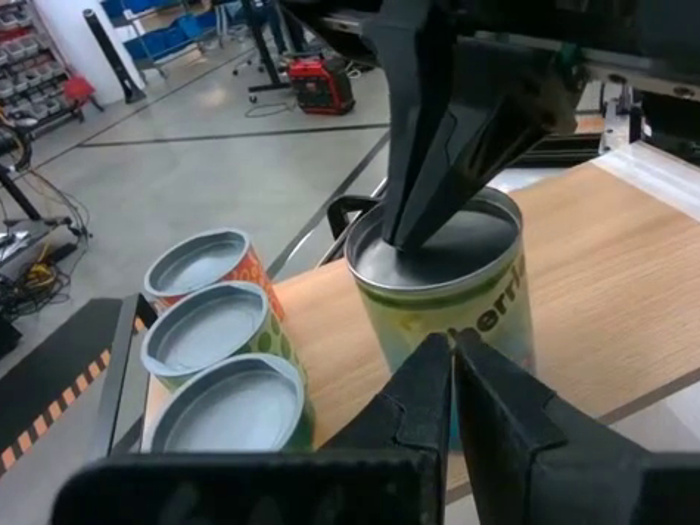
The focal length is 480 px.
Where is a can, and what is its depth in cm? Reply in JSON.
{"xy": [439, 288], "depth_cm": 15.2}
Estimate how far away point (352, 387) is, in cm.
25.5
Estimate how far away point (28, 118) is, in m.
4.790
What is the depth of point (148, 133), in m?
4.351
